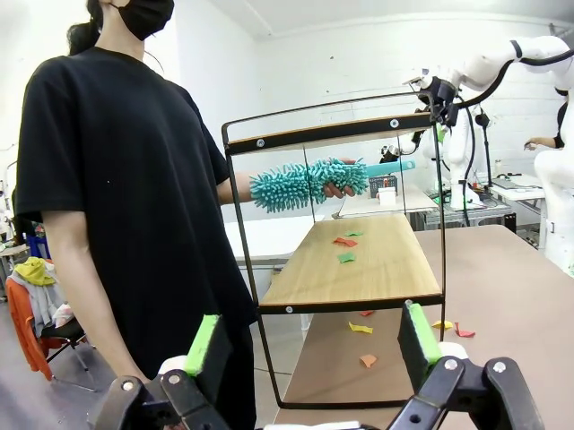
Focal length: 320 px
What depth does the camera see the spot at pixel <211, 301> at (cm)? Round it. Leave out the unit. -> 51
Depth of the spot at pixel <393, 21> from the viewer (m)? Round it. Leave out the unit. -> 2.85
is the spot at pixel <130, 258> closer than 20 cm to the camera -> No.
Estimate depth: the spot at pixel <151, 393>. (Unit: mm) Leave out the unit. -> 92
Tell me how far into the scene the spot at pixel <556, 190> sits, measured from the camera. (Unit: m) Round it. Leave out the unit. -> 0.75
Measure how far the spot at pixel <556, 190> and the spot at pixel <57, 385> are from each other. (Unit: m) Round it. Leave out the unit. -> 2.56
